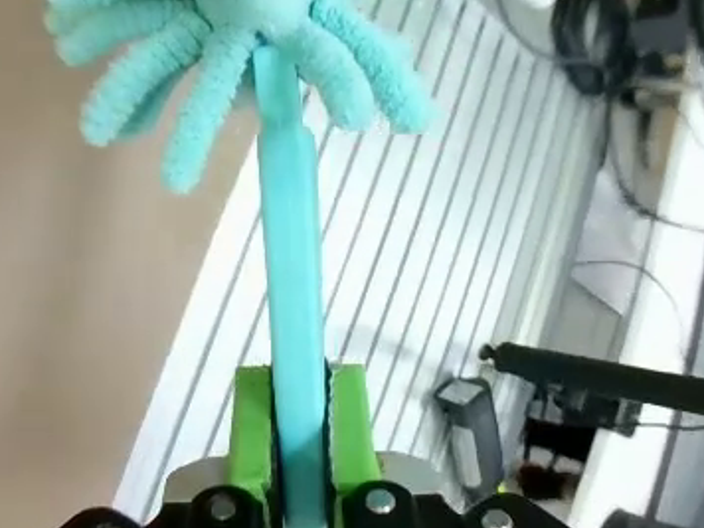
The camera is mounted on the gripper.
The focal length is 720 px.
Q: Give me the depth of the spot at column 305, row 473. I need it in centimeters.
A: 13 centimeters
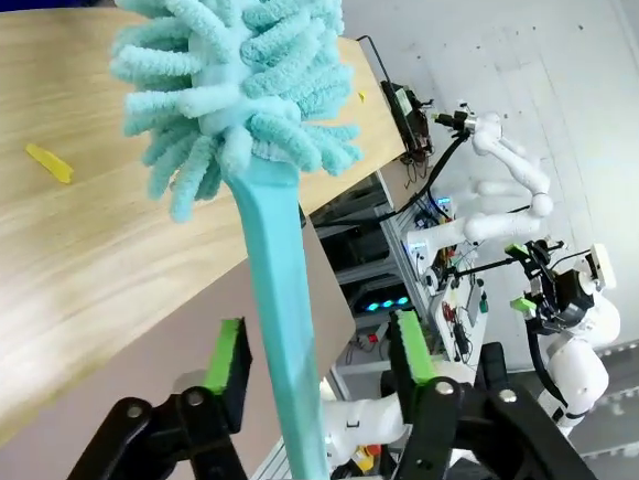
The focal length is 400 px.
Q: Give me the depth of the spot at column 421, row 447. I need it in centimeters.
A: 8 centimeters
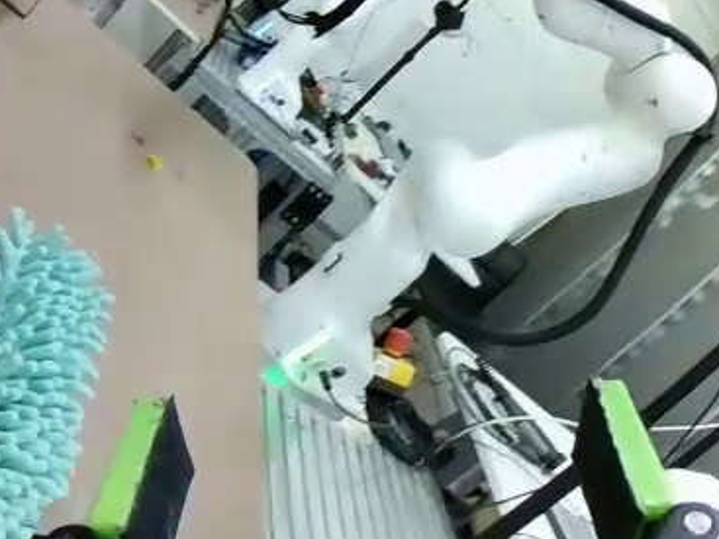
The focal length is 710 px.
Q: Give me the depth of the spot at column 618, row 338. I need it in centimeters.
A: 336 centimeters
